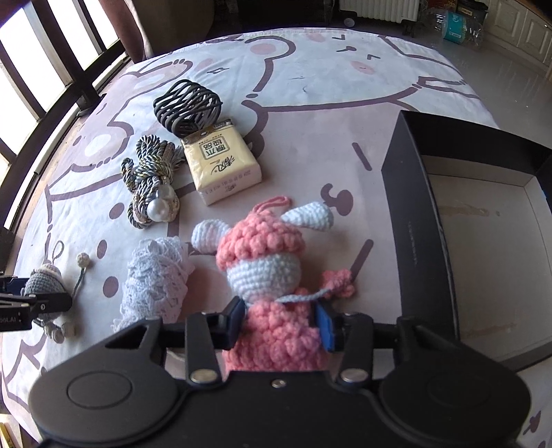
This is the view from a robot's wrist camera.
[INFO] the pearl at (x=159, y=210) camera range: 18.9cm.
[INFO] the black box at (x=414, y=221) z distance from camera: 14.5cm.
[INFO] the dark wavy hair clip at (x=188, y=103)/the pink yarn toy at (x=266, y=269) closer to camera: The pink yarn toy.
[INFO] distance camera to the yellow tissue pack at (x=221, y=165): 20.0cm.
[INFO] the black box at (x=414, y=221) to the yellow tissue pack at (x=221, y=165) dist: 15.1cm.
